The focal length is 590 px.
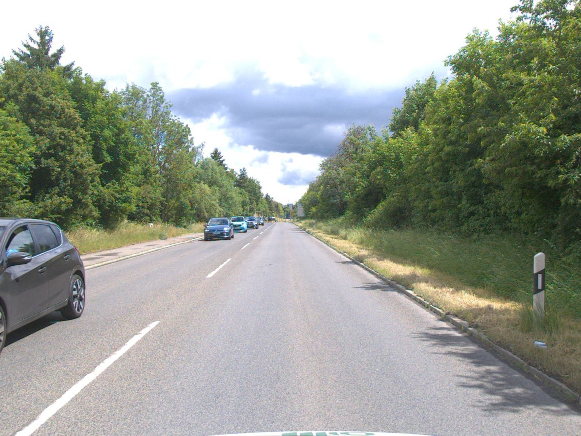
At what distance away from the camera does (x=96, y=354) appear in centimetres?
659

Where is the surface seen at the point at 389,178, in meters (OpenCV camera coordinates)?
(6.66, -2.54, 39.52)

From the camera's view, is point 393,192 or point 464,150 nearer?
point 464,150

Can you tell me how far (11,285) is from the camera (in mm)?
6979

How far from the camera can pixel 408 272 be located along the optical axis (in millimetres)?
14378

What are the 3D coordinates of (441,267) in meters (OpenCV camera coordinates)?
(4.35, 1.37, 16.93)

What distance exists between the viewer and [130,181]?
47.8 m

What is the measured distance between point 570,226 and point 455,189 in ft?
29.0

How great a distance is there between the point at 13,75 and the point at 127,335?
27.8 meters

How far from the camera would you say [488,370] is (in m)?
5.94

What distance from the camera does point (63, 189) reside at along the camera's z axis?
103ft

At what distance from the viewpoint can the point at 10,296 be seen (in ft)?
22.6

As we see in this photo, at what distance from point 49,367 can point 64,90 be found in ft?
116

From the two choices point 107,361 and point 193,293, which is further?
point 193,293

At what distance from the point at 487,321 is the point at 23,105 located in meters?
28.1

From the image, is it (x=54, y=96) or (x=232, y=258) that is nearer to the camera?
(x=232, y=258)

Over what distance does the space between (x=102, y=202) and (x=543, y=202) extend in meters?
28.8

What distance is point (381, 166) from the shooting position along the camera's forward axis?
40242mm

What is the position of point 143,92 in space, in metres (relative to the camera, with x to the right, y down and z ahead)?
(-14.34, -11.65, 57.24)

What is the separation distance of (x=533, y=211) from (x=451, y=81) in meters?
9.02

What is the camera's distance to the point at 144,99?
5963cm

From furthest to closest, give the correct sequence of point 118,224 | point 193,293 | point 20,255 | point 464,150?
point 118,224 > point 464,150 > point 193,293 > point 20,255

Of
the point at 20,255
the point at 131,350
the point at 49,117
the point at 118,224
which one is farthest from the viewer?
the point at 118,224
